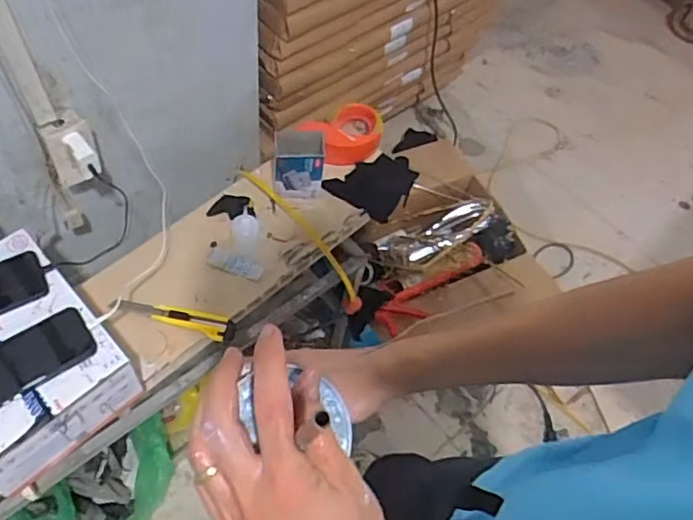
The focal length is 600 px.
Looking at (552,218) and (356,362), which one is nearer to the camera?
(356,362)

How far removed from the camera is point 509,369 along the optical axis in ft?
1.600

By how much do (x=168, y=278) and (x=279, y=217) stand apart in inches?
8.96

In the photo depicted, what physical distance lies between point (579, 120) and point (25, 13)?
1.857 m

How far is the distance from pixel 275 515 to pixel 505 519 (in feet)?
0.631

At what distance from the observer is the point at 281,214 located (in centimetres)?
109.3

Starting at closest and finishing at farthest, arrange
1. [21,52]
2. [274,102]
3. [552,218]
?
[21,52], [274,102], [552,218]

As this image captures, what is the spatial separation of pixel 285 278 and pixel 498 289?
56.0cm

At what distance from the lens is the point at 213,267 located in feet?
3.382

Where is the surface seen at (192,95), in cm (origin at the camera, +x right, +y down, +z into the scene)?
(-28.6, -30.3, 106.8)

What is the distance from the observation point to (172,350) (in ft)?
3.146

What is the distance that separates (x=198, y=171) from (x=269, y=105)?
0.261m

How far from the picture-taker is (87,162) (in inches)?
34.01

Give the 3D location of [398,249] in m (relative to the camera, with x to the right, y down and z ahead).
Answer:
(0.123, -0.030, 1.522)

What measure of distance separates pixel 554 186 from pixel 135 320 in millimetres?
1426

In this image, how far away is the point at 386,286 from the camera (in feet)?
4.431

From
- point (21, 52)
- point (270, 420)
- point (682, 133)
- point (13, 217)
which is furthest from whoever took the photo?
point (682, 133)

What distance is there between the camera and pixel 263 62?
1.299 metres

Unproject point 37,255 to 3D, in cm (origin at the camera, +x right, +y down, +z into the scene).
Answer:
(-44.2, -0.8, 82.2)

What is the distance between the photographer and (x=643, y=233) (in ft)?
6.051

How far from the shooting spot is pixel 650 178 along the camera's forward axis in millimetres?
2001

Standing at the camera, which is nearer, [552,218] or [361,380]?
[361,380]

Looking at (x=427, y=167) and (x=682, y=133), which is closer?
(x=427, y=167)
